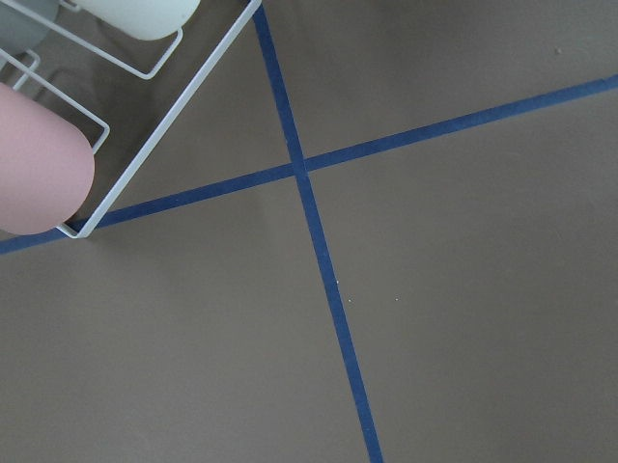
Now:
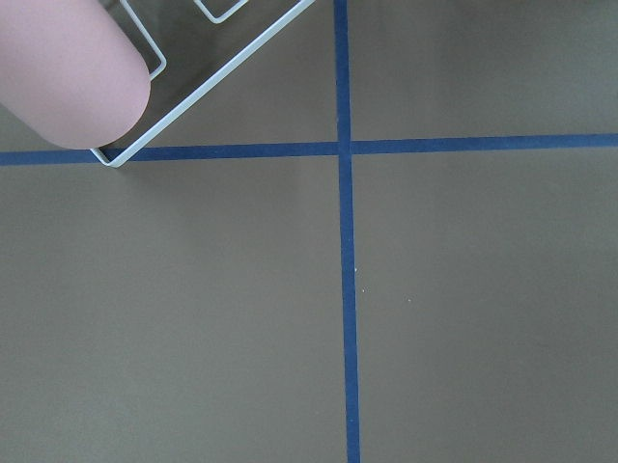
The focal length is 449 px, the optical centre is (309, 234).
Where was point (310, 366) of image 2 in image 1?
[316, 386]
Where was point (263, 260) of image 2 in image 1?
[246, 294]
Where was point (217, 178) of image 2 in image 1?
[184, 225]
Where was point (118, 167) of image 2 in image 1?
[87, 237]
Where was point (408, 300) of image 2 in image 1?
[396, 300]
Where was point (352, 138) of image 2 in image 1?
[305, 156]
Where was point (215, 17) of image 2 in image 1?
[146, 74]
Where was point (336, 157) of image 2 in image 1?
[293, 178]
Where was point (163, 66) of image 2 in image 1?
[107, 131]
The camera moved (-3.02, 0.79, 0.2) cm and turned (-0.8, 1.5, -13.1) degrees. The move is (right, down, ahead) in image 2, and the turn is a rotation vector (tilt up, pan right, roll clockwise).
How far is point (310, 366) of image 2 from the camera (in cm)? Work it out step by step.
Match in image 1: (316, 386)
Lens distortion: small
With the camera's turn undone = (316, 386) rotated by (0.8, -1.5, 13.1) degrees = (271, 376)
Disparity in x = 271 - 310 = -39 px
Pixels from centre = 271 - 309 = -38 px
Depth = (focal length × move right - pixels from centre × move ahead) / disparity = (449 × (-3.02) - (-38) × 0.2) / (-39) = (-1355.98 - (-7.6)) / (-39) = -1348.38 / (-39) = 34.6 cm
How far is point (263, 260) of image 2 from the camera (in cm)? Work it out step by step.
Match in image 1: (246, 294)
Lens distortion: small
With the camera's turn undone = (246, 294) rotated by (0.8, -1.5, 13.1) degrees = (223, 271)
Disparity in x = 223 - 263 = -40 px
Pixels from centre = 223 - 309 = -86 px
Depth = (focal length × move right - pixels from centre × move ahead) / disparity = (449 × (-3.02) - (-86) × 0.2) / (-40) = (-1355.98 - (-17.2)) / (-40) = -1338.78 / (-40) = 33.5 cm
